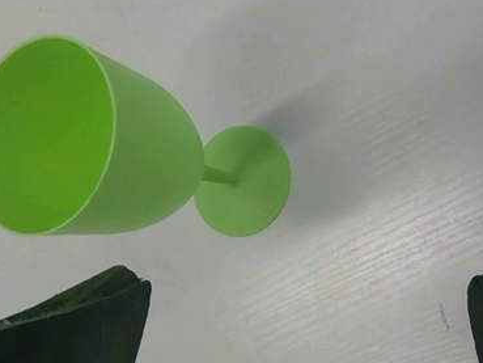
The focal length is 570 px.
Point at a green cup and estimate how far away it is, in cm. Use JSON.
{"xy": [89, 157], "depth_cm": 28.8}
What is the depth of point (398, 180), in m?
0.341
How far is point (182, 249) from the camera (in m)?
0.398
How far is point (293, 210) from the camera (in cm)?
36.7
